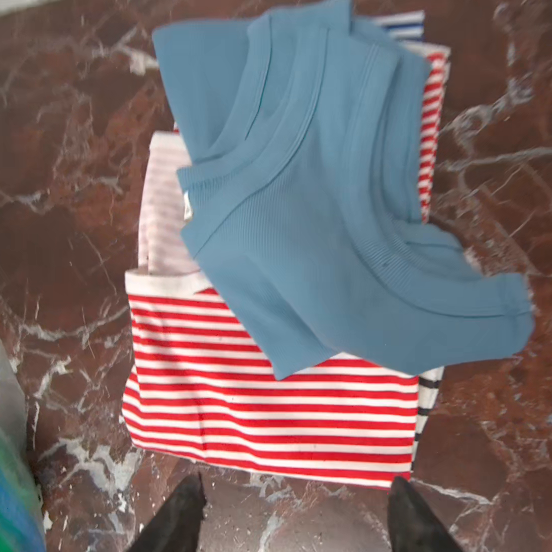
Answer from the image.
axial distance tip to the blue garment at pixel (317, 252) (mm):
125
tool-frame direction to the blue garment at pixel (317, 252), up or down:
up
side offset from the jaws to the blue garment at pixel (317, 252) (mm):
14 right
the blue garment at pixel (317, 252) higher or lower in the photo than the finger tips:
higher
